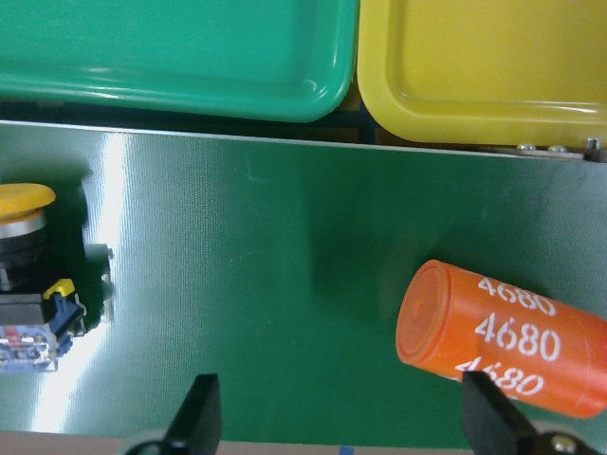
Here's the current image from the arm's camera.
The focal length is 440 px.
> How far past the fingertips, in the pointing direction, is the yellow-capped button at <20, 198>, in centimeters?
1.9 cm
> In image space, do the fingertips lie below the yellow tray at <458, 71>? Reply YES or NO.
YES
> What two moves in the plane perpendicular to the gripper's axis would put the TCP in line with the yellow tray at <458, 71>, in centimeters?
right 7.5 cm, up 13.5 cm
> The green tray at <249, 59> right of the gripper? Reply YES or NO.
NO
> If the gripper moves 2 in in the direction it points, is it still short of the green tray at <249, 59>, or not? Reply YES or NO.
YES
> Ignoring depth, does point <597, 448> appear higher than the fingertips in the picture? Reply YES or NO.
NO
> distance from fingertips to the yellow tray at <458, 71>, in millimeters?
187 mm
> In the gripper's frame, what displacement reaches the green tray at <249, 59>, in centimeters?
left 4.3 cm, up 14.1 cm, forward 10.2 cm
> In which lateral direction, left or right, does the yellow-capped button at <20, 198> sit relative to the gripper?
left
